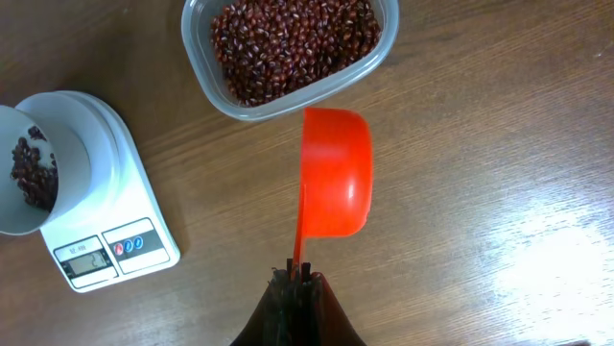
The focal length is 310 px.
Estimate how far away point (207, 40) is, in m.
0.264
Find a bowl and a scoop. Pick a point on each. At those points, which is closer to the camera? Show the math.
Bowl: at (24, 217), depth ≈ 31.3 cm
Scoop: at (336, 152), depth ≈ 10.8 cm
Depths: 10.8 < 31.3
Closer to the camera: scoop
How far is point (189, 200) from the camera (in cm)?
35.0
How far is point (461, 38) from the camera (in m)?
0.279
